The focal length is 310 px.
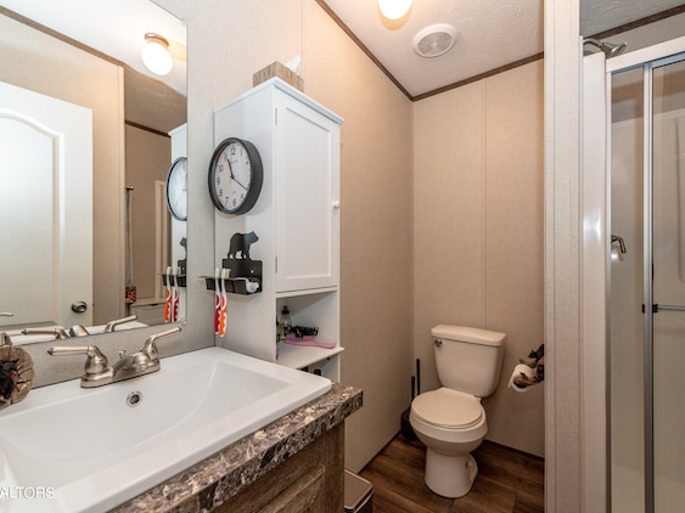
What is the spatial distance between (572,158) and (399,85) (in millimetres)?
1455

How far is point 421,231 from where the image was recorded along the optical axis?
2389mm

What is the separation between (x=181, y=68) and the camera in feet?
3.36

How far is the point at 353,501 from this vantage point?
113 cm

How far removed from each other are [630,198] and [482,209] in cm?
73

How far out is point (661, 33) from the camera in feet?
5.48

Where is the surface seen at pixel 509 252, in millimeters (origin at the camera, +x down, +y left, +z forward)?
(-27, -1077, 2048)

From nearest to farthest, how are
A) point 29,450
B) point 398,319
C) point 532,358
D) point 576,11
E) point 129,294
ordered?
point 29,450 → point 129,294 → point 576,11 → point 532,358 → point 398,319

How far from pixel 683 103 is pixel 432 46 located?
4.09 feet

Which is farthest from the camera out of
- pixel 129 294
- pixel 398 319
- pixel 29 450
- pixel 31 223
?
pixel 398 319

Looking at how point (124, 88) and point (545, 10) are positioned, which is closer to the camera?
point (124, 88)

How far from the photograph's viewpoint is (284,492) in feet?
1.94

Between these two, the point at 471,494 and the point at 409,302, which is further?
the point at 409,302

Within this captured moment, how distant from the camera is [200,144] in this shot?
1.07 meters

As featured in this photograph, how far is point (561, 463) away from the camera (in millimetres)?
1212

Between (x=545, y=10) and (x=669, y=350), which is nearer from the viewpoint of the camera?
(x=545, y=10)

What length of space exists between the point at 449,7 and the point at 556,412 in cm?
195

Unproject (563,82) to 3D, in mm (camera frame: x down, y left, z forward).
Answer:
(-668, -845, 1215)

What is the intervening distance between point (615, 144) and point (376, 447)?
6.92 feet

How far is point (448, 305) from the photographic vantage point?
225 centimetres

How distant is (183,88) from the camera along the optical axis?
1027mm

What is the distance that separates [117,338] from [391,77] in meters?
2.19

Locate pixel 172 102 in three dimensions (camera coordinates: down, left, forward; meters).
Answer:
(-0.51, 0.56, 1.01)
